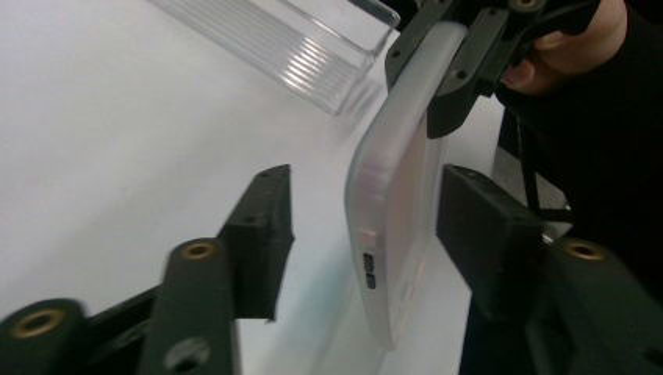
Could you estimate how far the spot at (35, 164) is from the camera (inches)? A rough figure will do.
The z-distance from the camera to the spot at (35, 164) is 8 inches.
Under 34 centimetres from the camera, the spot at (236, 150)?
Yes
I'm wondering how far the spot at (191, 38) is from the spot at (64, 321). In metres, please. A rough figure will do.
The real-world distance between the spot at (64, 321) and the spot at (191, 38) is approximately 0.31 metres.
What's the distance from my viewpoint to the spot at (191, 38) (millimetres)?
The spot at (191, 38) has a depth from the camera of 309 millimetres.
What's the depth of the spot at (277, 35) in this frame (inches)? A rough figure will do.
Seen from the camera, the spot at (277, 35) lies at a depth of 14 inches.
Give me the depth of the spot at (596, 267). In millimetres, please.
The camera is separated from the spot at (596, 267) by 62 millimetres.
